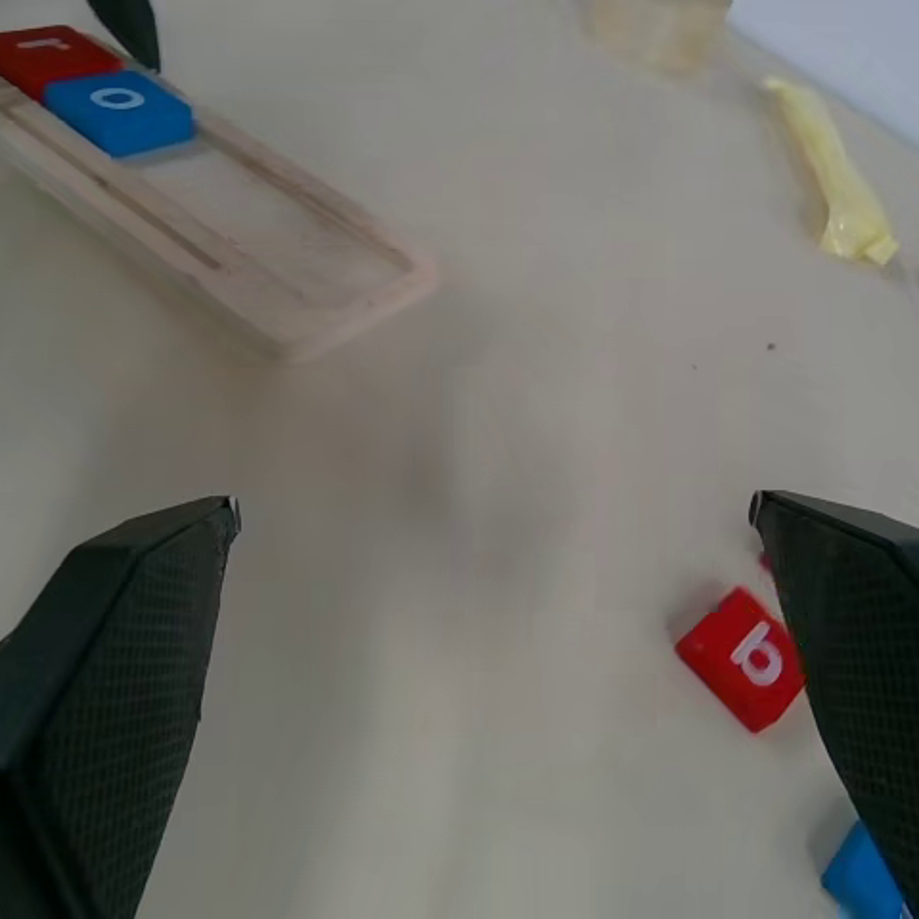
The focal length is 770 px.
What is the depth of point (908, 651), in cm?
7.0
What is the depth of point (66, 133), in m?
0.272
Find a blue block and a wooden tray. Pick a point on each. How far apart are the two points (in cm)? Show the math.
Blue block: at (121, 113), depth ~ 27.4 cm
Wooden tray: at (334, 278), depth ~ 28.2 cm
Gap in the image plane ~ 9.6 cm
Depth gap = 28.2 - 27.4 = 0.8 cm
Total distance = sqrt(gap in the image plane**2 + depth gap**2) = sqrt(9.6**2 + 0.8**2) = 9.6 cm
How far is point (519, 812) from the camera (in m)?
0.183
